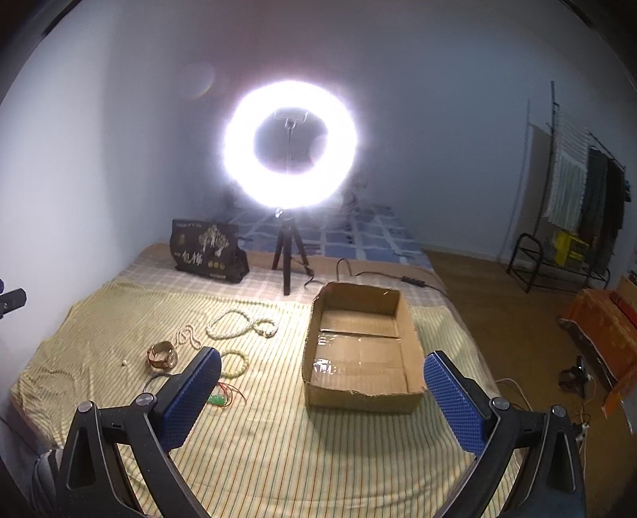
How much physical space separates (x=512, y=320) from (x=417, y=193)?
1.130 metres

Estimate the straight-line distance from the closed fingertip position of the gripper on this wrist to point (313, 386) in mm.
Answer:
182

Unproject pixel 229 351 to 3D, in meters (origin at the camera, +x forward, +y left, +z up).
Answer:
(0.397, 0.160, -0.130)

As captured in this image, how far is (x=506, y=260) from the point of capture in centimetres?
179.8

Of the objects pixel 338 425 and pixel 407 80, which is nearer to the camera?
pixel 338 425

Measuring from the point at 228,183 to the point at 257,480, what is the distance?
1359mm

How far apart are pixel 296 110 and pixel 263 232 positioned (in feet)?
2.000

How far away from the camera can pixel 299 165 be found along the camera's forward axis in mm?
492

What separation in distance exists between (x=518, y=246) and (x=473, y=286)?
644mm

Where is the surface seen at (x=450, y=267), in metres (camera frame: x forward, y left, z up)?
(1.618, -0.952, 0.068)

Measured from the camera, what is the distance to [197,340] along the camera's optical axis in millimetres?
412

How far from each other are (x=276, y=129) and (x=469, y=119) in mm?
1737

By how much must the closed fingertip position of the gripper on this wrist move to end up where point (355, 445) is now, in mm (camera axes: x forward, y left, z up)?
(137, -46, -185)

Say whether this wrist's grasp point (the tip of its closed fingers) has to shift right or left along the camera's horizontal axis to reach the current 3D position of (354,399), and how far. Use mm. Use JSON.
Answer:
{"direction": "right", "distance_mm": 43}

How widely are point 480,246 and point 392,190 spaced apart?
947 mm

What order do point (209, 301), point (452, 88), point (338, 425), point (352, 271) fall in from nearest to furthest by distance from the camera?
point (338, 425) → point (209, 301) → point (352, 271) → point (452, 88)

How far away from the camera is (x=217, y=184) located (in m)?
1.153

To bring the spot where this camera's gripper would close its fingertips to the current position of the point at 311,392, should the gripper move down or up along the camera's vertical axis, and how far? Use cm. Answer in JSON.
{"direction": "down", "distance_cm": 11.1}

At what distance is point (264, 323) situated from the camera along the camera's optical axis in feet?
1.568

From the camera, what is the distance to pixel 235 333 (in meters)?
0.438

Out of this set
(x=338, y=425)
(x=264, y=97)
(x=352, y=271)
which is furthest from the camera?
(x=352, y=271)

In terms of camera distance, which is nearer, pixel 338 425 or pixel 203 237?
pixel 338 425

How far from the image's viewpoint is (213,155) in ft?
3.425

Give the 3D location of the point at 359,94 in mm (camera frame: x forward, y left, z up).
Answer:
(1363, -277, 1288)

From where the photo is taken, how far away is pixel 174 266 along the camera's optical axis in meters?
0.645

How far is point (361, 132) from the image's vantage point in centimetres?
151.0

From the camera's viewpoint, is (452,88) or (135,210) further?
(452,88)
